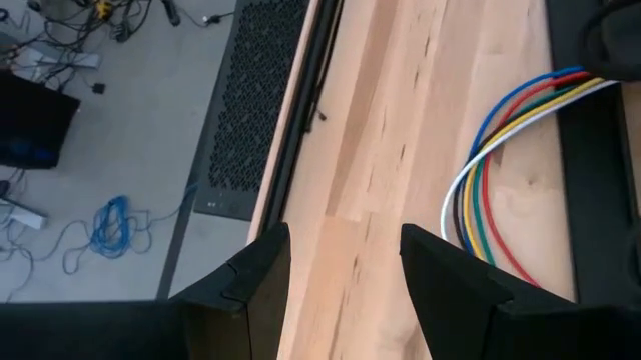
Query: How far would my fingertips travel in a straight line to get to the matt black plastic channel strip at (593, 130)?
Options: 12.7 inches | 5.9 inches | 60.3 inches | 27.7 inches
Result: 12.7 inches
